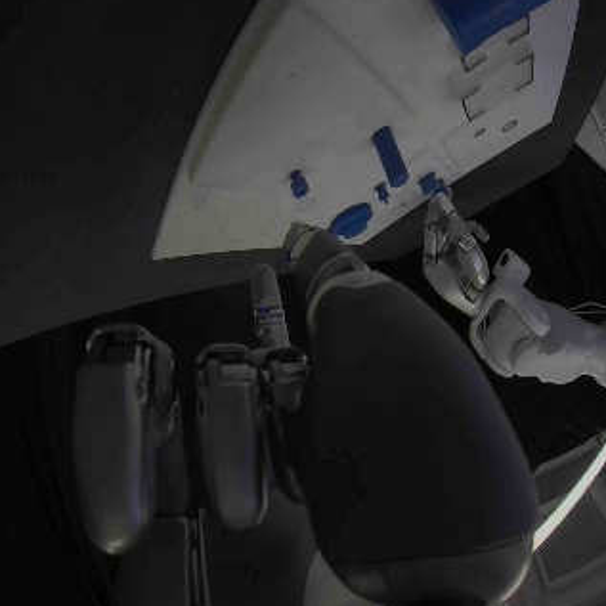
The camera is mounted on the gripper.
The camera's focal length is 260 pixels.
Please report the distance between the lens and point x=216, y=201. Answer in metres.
0.20 metres
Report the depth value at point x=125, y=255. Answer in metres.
0.21 metres
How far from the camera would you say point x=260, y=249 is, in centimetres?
33 centimetres
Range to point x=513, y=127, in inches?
9 inches
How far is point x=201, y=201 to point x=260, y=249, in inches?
6 inches
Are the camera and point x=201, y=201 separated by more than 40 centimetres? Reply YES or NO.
NO
